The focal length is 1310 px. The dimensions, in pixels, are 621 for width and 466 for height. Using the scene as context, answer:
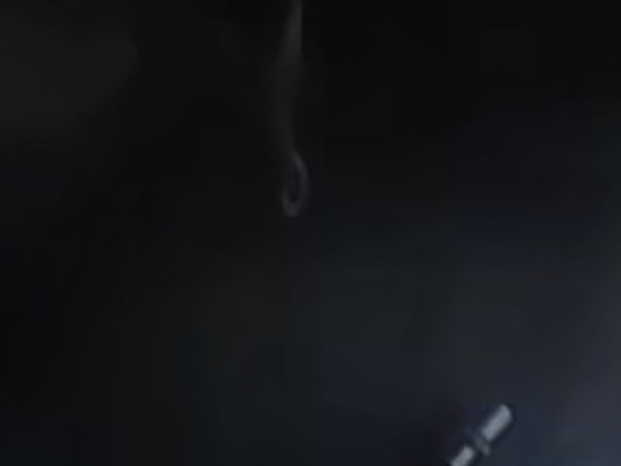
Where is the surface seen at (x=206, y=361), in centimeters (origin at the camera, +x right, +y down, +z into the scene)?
(-4.9, 6.0, 61.3)

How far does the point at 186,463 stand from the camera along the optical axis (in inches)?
23.92

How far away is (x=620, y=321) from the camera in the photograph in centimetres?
61.8

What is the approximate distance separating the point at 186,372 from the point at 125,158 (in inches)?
4.15

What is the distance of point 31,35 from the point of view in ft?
1.992

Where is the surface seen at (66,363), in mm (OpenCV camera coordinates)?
(-115, 62, 612)

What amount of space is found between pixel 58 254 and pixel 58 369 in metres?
0.054

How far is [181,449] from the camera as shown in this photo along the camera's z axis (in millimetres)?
609

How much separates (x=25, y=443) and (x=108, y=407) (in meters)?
0.042

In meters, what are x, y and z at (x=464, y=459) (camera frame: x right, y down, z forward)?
(0.070, 0.103, 0.605)

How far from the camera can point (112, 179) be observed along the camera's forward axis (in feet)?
2.027

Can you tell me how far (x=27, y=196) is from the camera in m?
0.616

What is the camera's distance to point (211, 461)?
60.6cm

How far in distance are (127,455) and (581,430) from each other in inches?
8.25

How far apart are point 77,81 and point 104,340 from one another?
123 millimetres

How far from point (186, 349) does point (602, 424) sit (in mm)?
194

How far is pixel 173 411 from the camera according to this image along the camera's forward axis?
611 millimetres

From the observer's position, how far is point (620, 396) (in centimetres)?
61.3
